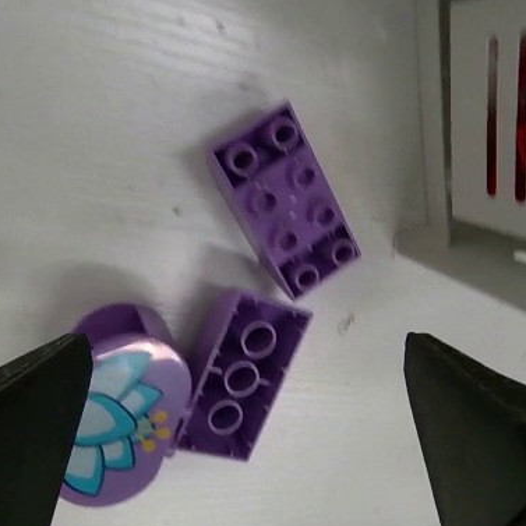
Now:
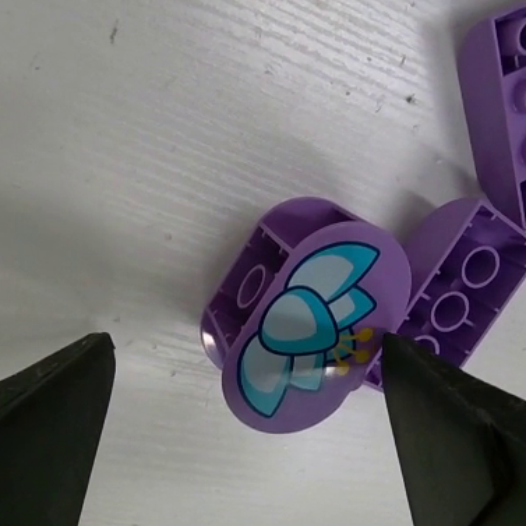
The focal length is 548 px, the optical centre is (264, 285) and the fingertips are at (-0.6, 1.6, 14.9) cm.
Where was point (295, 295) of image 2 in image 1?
[90, 399]
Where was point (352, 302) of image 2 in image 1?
[140, 395]
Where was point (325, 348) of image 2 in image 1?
[128, 434]
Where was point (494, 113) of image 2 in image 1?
[242, 216]
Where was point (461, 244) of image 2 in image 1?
[234, 327]
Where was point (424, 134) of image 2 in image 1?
[200, 234]
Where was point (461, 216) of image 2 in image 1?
[227, 306]
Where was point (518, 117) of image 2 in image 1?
[257, 219]
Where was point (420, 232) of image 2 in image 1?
[210, 315]
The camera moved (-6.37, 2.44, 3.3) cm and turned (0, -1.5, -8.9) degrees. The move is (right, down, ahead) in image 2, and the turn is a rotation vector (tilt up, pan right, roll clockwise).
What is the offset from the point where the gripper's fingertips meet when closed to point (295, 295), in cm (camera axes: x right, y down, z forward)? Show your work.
Match in image 1: (90, 399)
Lens distortion: small
Corrected for the turn = (90, 399) rotated by (0, 1.5, 8.9) degrees = (90, 371)
Shift in x = 90 - 295 = -205 px
Pixels from centre = 90 - 264 = -174 px
Depth = (focal length * move right - pixels from centre * move ahead) / shift = (548 * (-6.37) - (-174) * 3.3) / (-205) = (-3490.76 - (-574.2)) / (-205) = -2916.56 / (-205) = 14.2 cm
Right of the camera = (x - centre x) * depth / focal length = (295 - 264) * 14.2 / 548 = 0.8 cm
Down from the camera = (y - centre y) * depth / focal length = (295 - 285) * 14.2 / 548 = 0.3 cm
From the fingertips = (right, down, depth) - fingertips = (0.8, 0.3, 14.2) - (-0.6, 1.6, 14.9) = (1.4, -1.3, -0.7) cm
Between the fingers? maybe
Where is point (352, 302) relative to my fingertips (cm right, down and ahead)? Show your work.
Match in image 1: (140, 395)
Lens distortion: small
Corrected for the turn = (140, 395) rotated by (0, 1.5, 8.9) degrees = (140, 375)
Shift in x = 140 - 352 = -212 px
Pixels from centre = 140 - 264 = -124 px
Depth = (focal length * move right - pixels from centre * move ahead) / shift = (548 * (-6.37) - (-124) * 3.3) / (-212) = (-3490.76 - (-409.2)) / (-212) = -3081.56 / (-212) = 14.5 cm
Right of the camera = (x - centre x) * depth / focal length = (352 - 264) * 14.5 / 548 = 2.3 cm
Down from the camera = (y - centre y) * depth / focal length = (302 - 285) * 14.5 / 548 = 0.4 cm
From the fingertips = (right, down, depth) - fingertips = (2.3, 0.4, 14.5) - (-0.6, 1.6, 14.9) = (2.9, -1.2, -0.4) cm
Between the fingers? maybe
